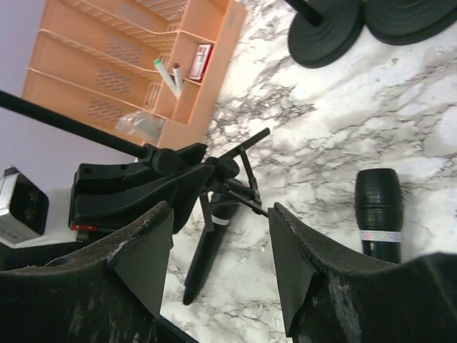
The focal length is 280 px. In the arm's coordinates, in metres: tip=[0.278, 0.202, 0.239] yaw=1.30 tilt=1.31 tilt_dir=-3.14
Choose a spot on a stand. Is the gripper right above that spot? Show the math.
Stand: pixel (325, 28)
Where the gripper would land: (364, 234)
Offset right in the picture ≈ -0.009 m
Offset up in the picture ≈ 0.271 m
Picture right, in the arm's axes = (cos(yaw), sin(yaw)) = (cos(1.30), sin(1.30)) = (0.267, 0.964)
Picture up, in the arm's axes = (-sin(yaw), cos(yaw)) = (-0.964, 0.267)
Move = offset right * picture right + offset up * picture up = -0.009 * (0.267, 0.964) + 0.271 * (-0.964, 0.267) = (-0.264, 0.064) m
Target = tip + move = (0.278, 0.202) + (-0.264, 0.064) = (0.014, 0.266) m
Distance to move = sqrt((-0.264)^2 + 0.064^2) = 0.272 m
Lined up (within 0.02 m)? 0.272 >= 0.02, so no
